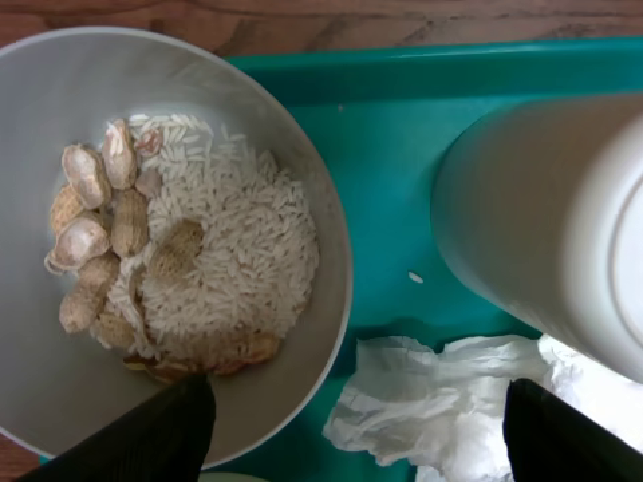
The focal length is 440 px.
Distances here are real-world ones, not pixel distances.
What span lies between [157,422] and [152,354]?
94mm

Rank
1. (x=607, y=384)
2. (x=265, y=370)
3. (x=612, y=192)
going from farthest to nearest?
(x=265, y=370) → (x=607, y=384) → (x=612, y=192)

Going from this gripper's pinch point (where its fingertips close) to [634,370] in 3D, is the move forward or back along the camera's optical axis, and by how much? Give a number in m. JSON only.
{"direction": "back", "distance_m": 0.020}

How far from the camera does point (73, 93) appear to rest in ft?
0.425

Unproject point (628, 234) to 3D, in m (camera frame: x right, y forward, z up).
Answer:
(0.053, 0.070, 0.001)

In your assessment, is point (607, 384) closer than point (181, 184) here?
Yes

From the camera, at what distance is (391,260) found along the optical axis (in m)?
0.158

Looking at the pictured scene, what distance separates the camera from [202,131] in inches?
5.85

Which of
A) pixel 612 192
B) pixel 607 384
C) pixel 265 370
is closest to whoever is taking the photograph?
pixel 612 192

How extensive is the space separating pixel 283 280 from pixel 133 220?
0.172 feet

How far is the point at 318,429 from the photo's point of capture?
172 millimetres

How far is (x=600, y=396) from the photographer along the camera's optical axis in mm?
123

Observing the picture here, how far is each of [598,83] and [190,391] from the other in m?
0.155

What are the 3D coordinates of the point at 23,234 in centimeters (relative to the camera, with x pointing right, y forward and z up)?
(-9.4, 14.6, 0.2)

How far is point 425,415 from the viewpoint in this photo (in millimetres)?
142

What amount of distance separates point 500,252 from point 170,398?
0.077m

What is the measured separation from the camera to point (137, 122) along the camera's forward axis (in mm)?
149

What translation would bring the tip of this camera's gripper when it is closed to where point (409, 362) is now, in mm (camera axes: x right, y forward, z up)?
(23, 55, -8)

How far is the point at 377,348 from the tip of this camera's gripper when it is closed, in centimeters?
6.3

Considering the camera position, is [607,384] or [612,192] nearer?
[612,192]

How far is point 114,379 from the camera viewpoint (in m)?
0.153

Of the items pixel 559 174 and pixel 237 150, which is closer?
pixel 559 174

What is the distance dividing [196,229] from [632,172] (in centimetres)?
12.5

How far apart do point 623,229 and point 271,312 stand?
0.113 metres

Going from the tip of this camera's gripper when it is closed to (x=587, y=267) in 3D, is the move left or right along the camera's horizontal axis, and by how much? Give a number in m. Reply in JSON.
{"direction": "right", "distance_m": 0.039}

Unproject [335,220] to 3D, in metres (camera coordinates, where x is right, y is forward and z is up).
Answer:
(0.004, 0.115, 0.005)

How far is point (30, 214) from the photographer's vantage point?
14.7 centimetres
